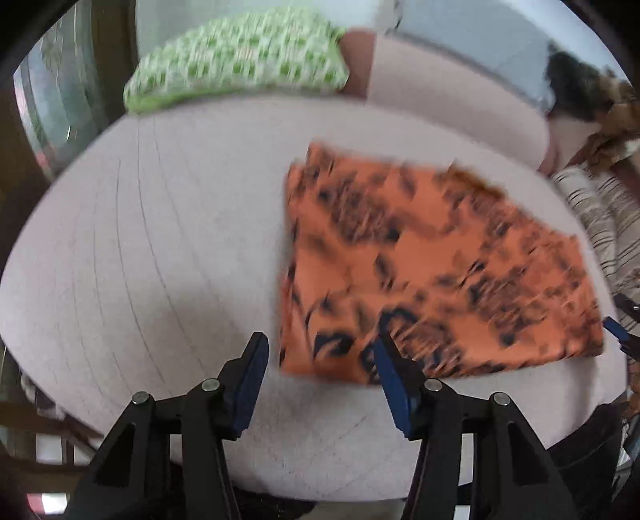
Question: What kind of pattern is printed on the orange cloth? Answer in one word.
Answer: Floral

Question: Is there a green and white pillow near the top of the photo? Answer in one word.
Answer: Yes

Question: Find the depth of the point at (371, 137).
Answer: Roughly 354 mm

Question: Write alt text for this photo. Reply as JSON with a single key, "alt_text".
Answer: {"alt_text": "Folded orange fabric with dark flowers on a pale cushioned seat, with black gripper jaws in the foreground and a green and white pillow behind."}

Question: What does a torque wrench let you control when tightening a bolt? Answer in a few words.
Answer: How much turning force is applied

